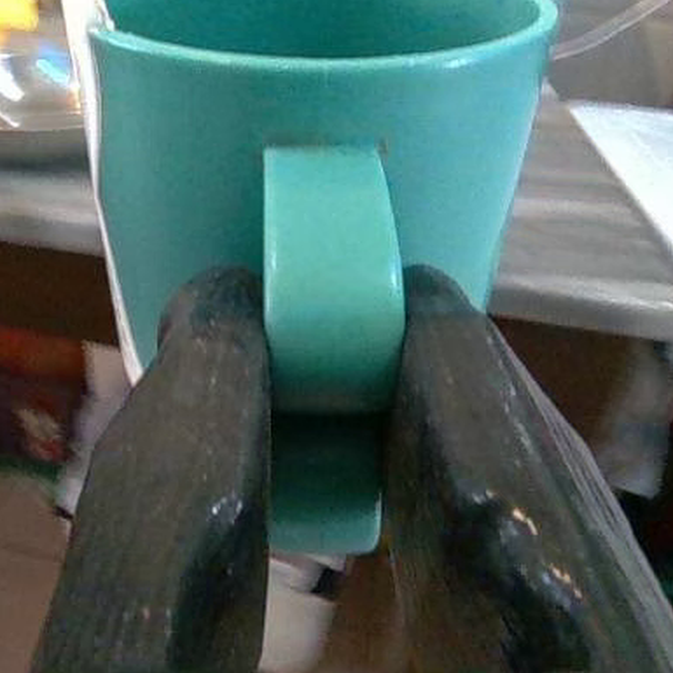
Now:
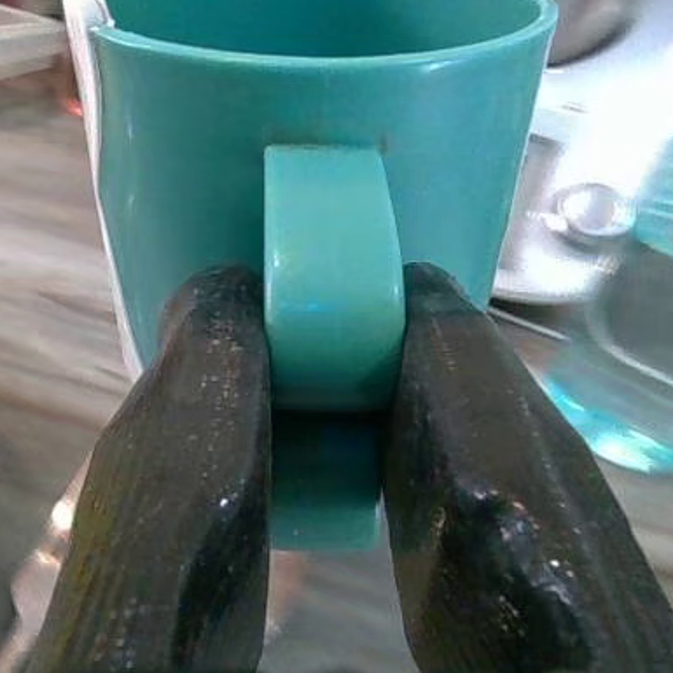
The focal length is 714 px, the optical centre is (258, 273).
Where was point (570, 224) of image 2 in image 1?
hidden
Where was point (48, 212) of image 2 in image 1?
hidden
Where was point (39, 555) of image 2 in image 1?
hidden
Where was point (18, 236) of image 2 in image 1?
hidden
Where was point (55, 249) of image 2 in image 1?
hidden
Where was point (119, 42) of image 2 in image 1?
on the gripper
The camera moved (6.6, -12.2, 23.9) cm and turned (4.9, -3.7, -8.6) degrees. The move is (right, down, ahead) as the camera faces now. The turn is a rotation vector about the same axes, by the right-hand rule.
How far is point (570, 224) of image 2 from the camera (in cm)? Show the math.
Same point in image 1: hidden, so can't triangulate
Estimated depth: about 38.6 cm
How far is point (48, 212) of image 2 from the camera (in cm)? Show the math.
Same point in image 1: hidden, so can't triangulate
Estimated depth: about 40.4 cm
